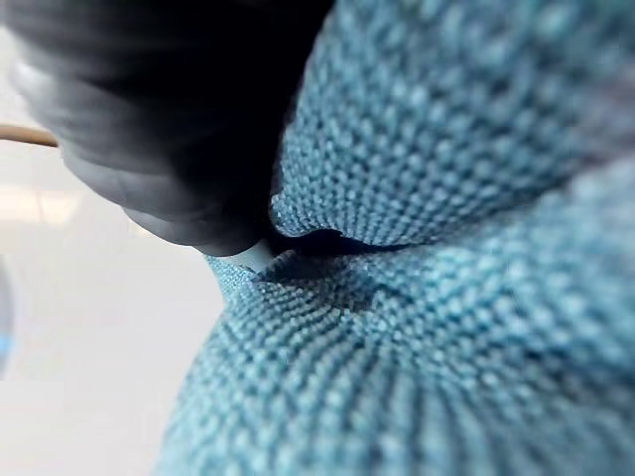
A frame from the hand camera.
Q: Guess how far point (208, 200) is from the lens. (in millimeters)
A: 62
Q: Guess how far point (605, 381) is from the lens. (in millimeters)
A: 36
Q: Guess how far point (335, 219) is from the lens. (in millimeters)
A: 62
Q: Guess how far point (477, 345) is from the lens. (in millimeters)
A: 47
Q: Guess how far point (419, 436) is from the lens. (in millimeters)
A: 40
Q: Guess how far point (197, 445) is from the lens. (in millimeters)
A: 46
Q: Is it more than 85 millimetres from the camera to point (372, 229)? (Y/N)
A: N
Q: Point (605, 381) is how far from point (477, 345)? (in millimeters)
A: 15
